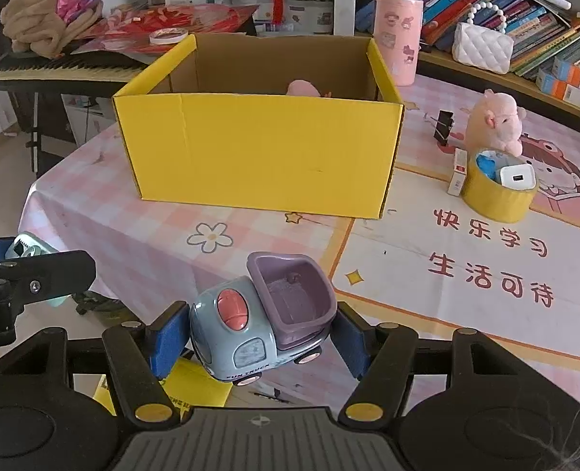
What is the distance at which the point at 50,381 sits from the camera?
5.6 centimetres

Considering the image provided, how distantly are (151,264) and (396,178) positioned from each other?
27.3 centimetres

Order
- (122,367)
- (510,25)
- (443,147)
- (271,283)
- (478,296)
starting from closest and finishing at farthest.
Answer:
(122,367) → (271,283) → (478,296) → (443,147) → (510,25)

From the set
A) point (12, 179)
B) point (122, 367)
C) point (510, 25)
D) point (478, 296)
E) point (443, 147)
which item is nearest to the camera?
point (122, 367)

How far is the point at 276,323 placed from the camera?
11.6cm

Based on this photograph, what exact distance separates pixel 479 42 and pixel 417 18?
0.172 m

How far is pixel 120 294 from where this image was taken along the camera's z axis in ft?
1.341

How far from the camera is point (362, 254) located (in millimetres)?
305

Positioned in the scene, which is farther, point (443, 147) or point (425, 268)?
point (443, 147)

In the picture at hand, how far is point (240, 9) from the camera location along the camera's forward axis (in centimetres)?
71.0

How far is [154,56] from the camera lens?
22.18 inches

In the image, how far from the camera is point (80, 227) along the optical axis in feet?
1.147

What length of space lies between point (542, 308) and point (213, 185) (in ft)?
1.075

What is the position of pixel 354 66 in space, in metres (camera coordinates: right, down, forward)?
(0.086, -0.215, 0.420)

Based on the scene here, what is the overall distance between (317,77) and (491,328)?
0.360m

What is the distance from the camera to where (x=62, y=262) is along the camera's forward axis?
0.124m

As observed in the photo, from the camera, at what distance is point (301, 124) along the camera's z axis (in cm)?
27.1

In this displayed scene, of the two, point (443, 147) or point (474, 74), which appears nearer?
point (443, 147)

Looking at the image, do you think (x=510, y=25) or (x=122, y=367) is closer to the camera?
(x=122, y=367)

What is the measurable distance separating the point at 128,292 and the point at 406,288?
307 mm

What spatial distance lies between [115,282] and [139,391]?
376mm

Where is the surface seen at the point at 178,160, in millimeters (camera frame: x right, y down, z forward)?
(-100, -67, 308)

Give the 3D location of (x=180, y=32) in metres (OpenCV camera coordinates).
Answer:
(-0.222, -0.426, 0.638)
